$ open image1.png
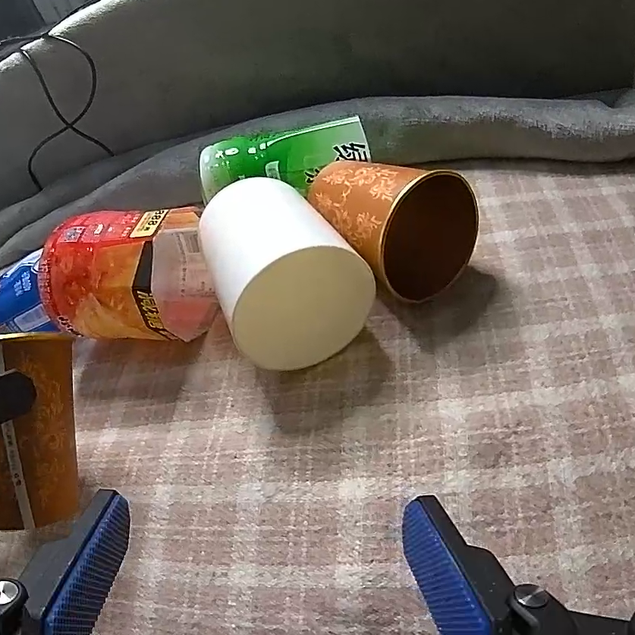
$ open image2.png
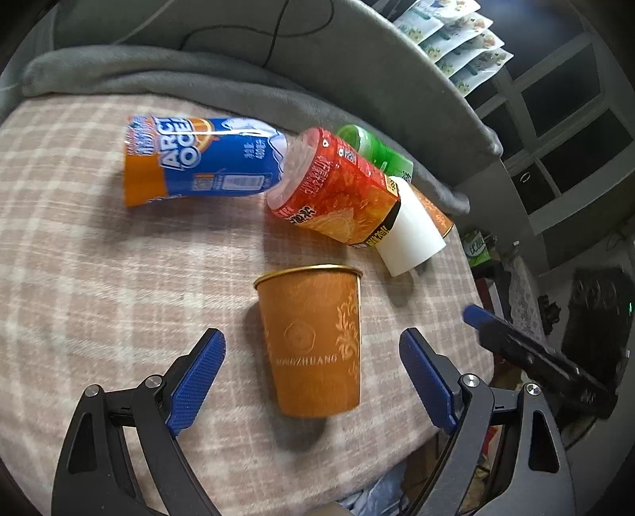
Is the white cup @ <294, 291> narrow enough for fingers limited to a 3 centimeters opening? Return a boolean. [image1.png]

False

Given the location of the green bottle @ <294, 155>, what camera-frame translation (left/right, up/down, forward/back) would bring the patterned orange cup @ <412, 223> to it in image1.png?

Left: 6.7 centimeters, then up: 5.6 centimeters, then forward: 2.8 centimeters

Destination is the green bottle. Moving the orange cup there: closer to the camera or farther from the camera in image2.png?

Farther

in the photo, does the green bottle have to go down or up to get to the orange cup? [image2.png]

Down

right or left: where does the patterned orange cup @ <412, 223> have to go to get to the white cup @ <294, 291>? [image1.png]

Left

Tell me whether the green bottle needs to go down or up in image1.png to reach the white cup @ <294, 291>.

Down

